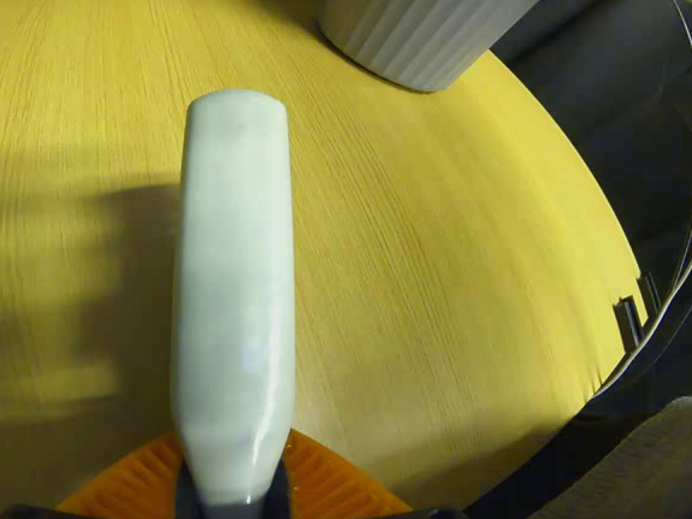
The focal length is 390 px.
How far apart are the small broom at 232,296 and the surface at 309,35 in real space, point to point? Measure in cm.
28.5 centimetres
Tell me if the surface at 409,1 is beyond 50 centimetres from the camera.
No
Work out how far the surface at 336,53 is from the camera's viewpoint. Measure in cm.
27.6 centimetres
